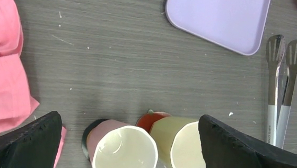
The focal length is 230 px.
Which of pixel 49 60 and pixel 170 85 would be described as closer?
pixel 49 60

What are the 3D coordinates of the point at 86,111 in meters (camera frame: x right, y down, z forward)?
(-0.103, 0.044, 0.369)

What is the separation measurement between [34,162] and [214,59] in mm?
413

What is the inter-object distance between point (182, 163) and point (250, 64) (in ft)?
0.963

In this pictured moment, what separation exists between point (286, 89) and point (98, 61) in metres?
0.413

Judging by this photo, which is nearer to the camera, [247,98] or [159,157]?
[159,157]

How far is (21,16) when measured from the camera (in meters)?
0.336

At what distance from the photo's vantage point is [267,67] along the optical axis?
0.513 metres

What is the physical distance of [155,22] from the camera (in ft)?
1.373

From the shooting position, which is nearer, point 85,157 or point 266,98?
point 85,157

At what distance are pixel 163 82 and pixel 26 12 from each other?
251mm

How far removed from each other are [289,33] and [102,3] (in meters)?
0.423

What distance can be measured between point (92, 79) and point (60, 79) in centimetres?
5.0

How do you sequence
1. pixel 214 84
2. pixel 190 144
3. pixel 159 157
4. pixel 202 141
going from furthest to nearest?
pixel 214 84 > pixel 159 157 > pixel 190 144 > pixel 202 141

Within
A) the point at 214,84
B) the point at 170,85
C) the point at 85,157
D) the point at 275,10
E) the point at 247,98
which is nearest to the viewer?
the point at 85,157

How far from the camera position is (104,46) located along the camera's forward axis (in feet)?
1.256

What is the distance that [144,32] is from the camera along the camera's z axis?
0.410 m

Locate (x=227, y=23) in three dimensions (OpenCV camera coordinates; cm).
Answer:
(15.6, -12.1, 47.3)

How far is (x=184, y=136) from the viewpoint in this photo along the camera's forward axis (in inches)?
12.01

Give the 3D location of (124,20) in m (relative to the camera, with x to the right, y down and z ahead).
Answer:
(-0.042, -0.111, 0.397)

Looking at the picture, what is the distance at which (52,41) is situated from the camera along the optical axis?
0.353 metres

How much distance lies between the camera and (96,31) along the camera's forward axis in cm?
37.8

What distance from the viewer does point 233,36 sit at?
47.7 centimetres
